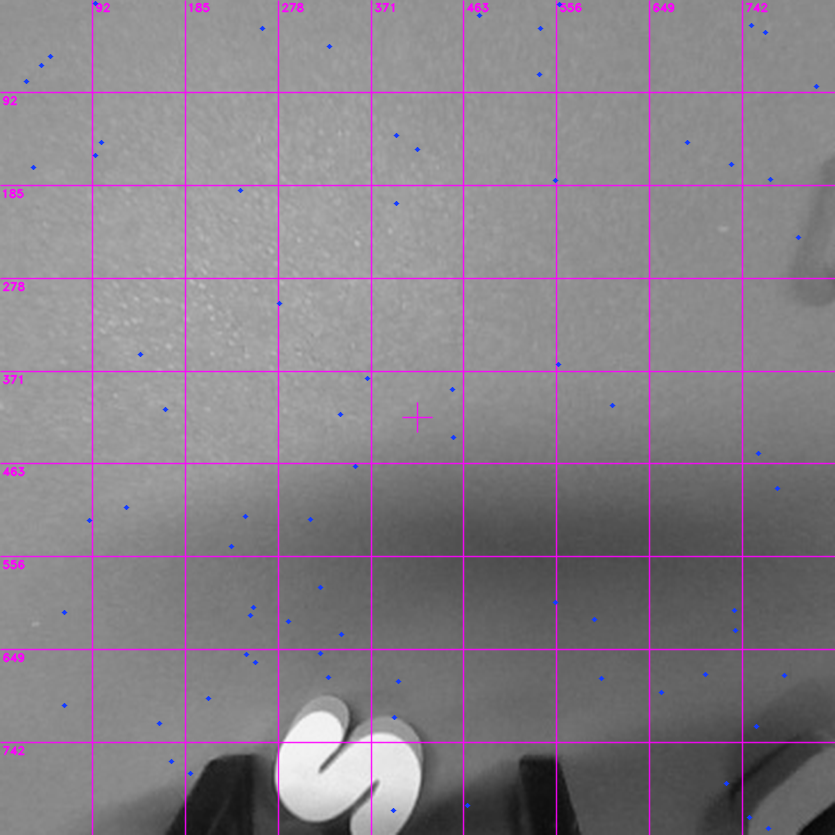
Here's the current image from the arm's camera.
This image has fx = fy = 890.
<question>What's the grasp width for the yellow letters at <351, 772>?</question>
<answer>roughly 25 mm</answer>
